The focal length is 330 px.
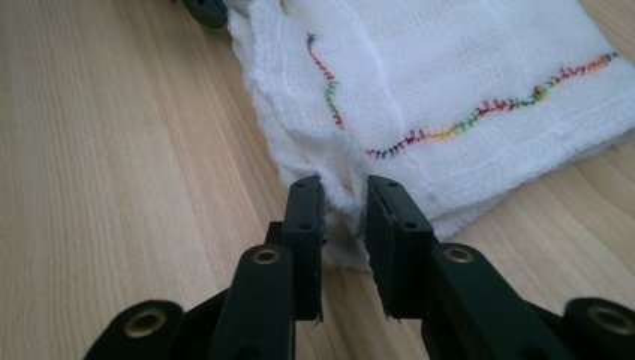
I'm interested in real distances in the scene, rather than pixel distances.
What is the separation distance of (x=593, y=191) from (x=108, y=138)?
202 millimetres

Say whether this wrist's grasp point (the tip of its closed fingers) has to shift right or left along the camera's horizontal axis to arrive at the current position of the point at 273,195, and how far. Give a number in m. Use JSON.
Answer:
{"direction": "left", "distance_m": 0.026}

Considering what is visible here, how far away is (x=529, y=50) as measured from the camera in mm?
128

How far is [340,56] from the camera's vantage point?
126 millimetres

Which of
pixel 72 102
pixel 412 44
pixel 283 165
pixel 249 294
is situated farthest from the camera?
pixel 72 102

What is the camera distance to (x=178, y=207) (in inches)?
5.05

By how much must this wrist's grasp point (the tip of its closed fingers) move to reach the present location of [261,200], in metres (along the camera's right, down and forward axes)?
(-0.031, 0.002, 0.016)

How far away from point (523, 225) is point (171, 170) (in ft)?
0.460

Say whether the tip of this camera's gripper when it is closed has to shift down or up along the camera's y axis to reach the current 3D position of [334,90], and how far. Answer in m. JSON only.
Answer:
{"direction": "up", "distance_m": 0.038}

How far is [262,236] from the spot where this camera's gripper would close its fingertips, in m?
0.034

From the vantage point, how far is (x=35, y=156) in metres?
0.140

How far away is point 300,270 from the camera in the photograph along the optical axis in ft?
0.232

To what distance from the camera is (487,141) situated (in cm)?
12.0

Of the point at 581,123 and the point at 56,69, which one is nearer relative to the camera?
the point at 581,123

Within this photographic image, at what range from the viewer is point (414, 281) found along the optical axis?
0.239 feet

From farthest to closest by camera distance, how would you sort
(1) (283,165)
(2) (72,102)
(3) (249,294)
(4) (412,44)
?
(2) (72,102) > (4) (412,44) > (1) (283,165) > (3) (249,294)

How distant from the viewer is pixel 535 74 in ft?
0.413

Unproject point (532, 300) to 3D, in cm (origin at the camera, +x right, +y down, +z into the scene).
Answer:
(7.4, 4.1, 11.0)

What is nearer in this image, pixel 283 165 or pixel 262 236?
pixel 283 165

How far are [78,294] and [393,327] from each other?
111 millimetres

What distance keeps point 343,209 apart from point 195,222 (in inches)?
2.53

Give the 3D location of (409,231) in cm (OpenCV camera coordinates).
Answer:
(2.0, 1.1, 6.9)

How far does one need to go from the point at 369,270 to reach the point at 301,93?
0.060 metres

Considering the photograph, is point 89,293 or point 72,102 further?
point 72,102

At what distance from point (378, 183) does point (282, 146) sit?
1.26 inches

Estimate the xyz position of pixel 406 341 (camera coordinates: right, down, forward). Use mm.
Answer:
(29, 53, 107)

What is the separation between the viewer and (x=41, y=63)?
0.163m
